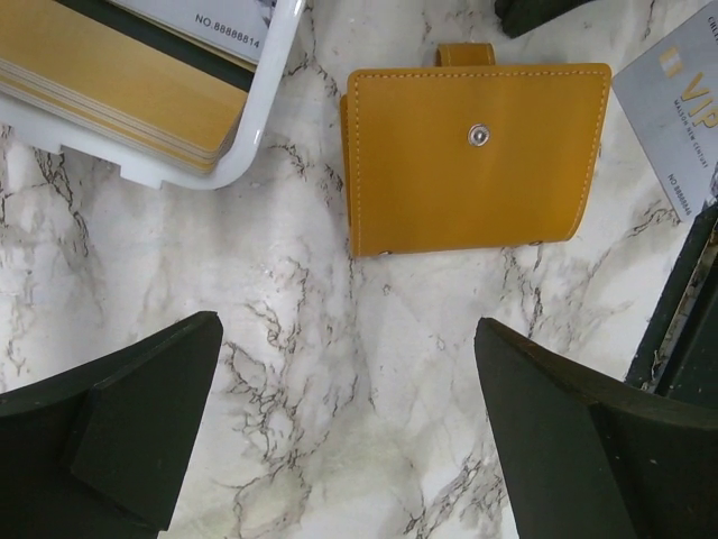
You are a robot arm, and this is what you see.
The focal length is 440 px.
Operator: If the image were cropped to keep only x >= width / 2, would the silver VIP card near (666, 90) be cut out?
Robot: no
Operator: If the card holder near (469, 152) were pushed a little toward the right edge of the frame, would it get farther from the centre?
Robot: yes
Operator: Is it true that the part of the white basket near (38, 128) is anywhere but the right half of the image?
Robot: yes
